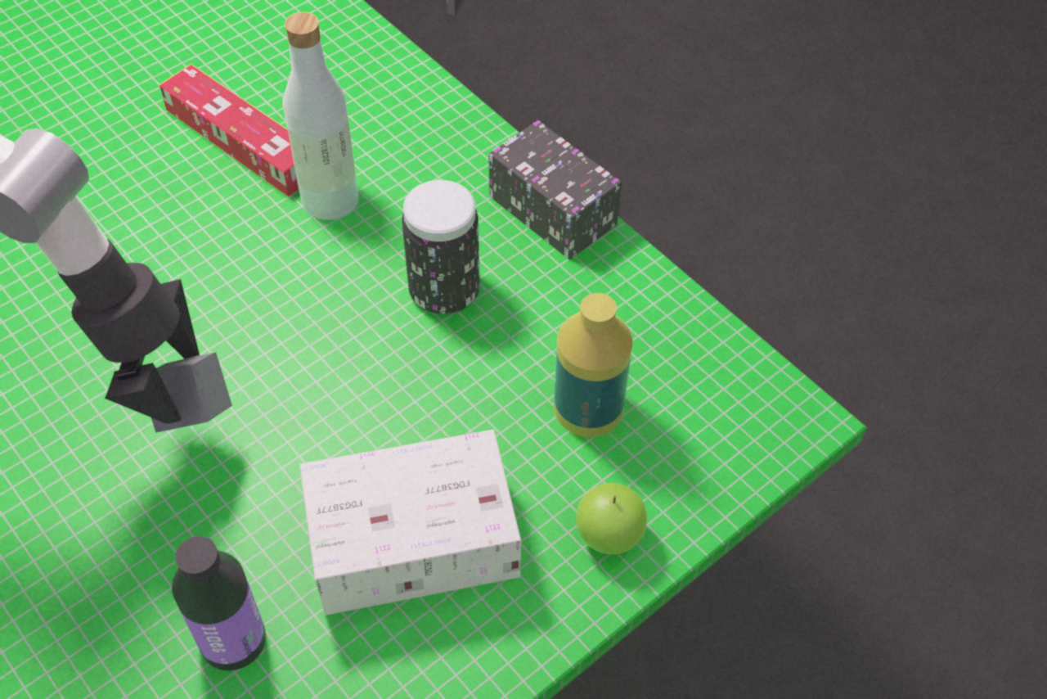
**Question:** How far does the camera sit from the box located at (x=232, y=126)? Tell me briefly.
**Answer:** Roughly 133 cm.

**Question:** So how far away from us is the jar located at (x=442, y=246) in this picture? Answer in a sentence.
**Answer:** It's 114 cm away.

**Question:** Which is the far one, pixel (x=944, y=565) or the bottle located at (x=318, y=125)? Answer in a sentence.
**Answer:** It would be pixel (x=944, y=565).

**Question:** Which is the closer of the two, pixel (x=241, y=557) or pixel (x=845, y=524)? Answer in a sentence.
**Answer:** Pixel (x=241, y=557) is closer.

**Question:** How far is pixel (x=436, y=459) from where the picture was taken? Tell me briefly.
**Answer:** 105 cm.

**Question:** Is pixel (x=429, y=588) farther from the camera than pixel (x=519, y=333)? Write 1 for yes and 0 for no.
**Answer:** 0

**Question:** What's the camera's distance to pixel (x=753, y=271)? Answer in a sentence.
**Answer:** The camera is 206 cm from pixel (x=753, y=271).

